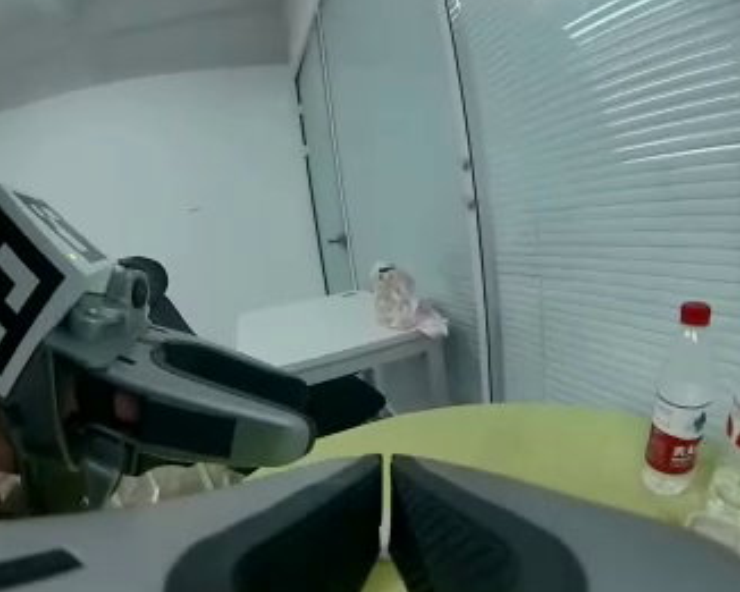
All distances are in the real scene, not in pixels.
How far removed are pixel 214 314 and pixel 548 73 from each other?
2.57m

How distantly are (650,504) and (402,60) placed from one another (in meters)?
1.22

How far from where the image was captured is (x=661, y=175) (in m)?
0.40

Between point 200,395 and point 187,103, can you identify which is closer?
point 200,395

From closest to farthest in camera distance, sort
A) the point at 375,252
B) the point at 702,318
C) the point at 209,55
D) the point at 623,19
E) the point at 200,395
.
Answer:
the point at 200,395 < the point at 702,318 < the point at 623,19 < the point at 375,252 < the point at 209,55

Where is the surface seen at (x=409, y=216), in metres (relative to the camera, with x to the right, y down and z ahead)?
(0.135, -0.271, 1.144)

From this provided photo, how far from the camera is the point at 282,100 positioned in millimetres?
2470

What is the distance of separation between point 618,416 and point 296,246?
8.116ft

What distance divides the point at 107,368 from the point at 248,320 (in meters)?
1.30

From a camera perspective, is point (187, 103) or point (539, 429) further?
point (187, 103)

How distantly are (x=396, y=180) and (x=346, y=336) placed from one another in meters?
0.59

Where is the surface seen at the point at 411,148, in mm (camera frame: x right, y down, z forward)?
(132, -470, 1033)

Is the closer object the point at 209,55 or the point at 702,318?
the point at 702,318

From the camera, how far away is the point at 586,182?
52.7cm

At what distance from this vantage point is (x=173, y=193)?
2.32 m

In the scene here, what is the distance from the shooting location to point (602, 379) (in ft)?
1.89

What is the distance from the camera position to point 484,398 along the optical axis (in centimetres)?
91.2

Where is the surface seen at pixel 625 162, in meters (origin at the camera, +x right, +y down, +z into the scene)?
(0.407, -0.214, 0.448)

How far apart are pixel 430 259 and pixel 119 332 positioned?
98.0 cm

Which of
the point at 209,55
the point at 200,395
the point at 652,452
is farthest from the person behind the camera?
the point at 209,55

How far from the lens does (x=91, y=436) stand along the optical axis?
0.442ft

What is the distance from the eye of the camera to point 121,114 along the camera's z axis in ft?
6.94

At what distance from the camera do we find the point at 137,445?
13.7cm
